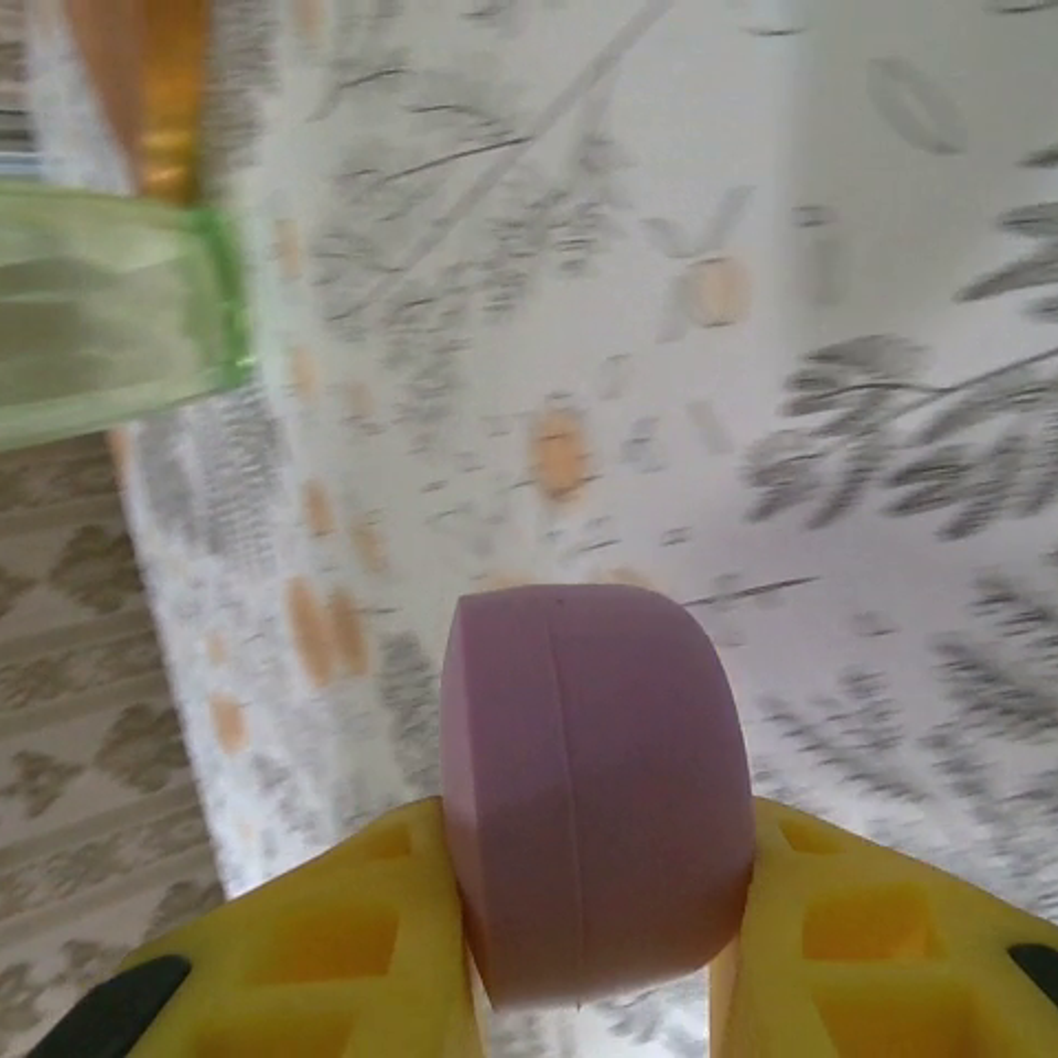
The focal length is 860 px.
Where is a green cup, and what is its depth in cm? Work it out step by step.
Location: (62, 309)
Endpoints: (48, 185), (91, 430)
Size in pixels = sqrt((91 - 48)**2 + (430 - 185)**2) = 249 px
Physical size ~ 7.3 cm
Depth = focal length * physical size / size in pixels = 860 * 7.3 / 249 = 25.2 cm
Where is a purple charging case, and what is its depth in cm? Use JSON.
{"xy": [589, 794], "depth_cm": 7.1}
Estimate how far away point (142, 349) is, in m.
0.26
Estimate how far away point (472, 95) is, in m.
0.15
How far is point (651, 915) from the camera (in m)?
0.07
